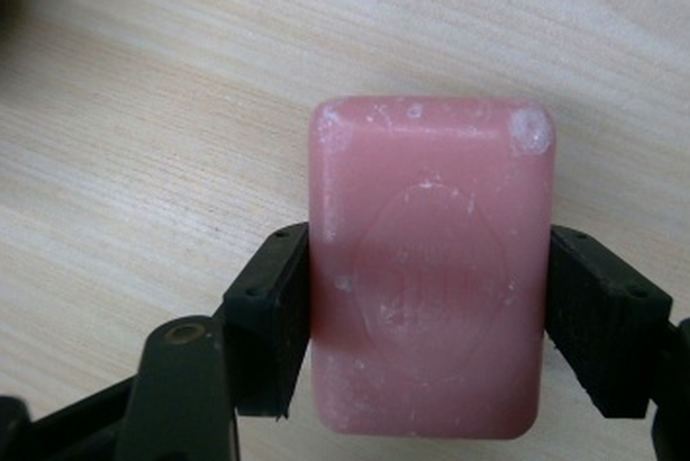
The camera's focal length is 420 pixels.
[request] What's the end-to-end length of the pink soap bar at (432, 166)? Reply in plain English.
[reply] The actual length of the pink soap bar at (432, 166) is close to 6.8 centimetres.
